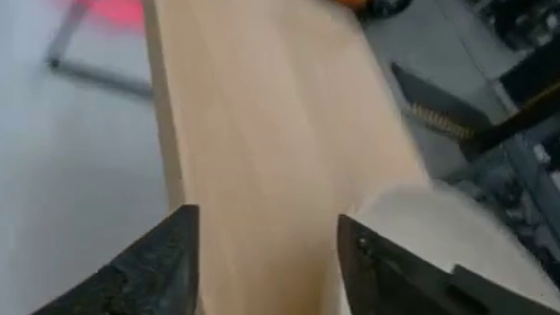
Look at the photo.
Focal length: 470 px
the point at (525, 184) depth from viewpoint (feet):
8.2
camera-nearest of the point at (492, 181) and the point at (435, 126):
point at (492, 181)
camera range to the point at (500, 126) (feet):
11.2
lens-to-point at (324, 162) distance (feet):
0.8
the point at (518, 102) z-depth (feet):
14.1
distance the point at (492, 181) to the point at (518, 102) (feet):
6.2
